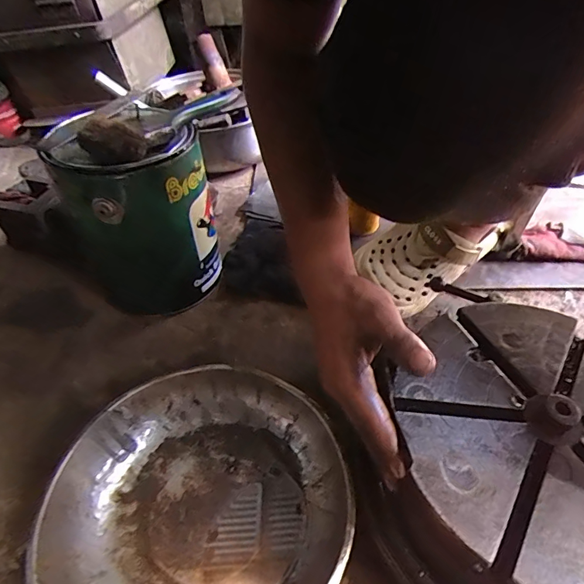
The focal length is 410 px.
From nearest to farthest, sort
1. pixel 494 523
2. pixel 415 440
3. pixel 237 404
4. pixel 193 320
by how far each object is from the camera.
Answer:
pixel 494 523
pixel 415 440
pixel 237 404
pixel 193 320

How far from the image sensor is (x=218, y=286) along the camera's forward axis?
593 mm

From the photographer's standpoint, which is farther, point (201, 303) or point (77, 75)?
point (77, 75)

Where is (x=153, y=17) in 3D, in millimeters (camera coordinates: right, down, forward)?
(-307, -614, 970)

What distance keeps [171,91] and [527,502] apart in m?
0.930

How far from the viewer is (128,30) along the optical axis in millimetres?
834

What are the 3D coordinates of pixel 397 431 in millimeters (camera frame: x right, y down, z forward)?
(75, 99, 287)

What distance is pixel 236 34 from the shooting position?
106.5 cm

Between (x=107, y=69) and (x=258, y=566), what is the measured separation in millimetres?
781

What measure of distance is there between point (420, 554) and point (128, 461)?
0.282m

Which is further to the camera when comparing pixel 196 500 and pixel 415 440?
pixel 196 500

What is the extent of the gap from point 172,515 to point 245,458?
0.081m

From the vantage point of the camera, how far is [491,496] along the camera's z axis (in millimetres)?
269

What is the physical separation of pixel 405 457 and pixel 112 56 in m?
0.811

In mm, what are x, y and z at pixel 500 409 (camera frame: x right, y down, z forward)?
(164, 93, 314)

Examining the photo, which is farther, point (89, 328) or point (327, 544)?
point (89, 328)

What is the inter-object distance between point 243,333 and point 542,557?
1.252ft

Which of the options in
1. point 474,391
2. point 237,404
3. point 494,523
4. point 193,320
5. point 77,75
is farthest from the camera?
point 77,75

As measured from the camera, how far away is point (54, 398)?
0.495 meters

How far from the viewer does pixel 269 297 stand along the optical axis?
57.1 cm

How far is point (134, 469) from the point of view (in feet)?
1.341

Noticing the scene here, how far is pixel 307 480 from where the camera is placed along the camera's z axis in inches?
15.36

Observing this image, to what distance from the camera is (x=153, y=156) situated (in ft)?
1.411
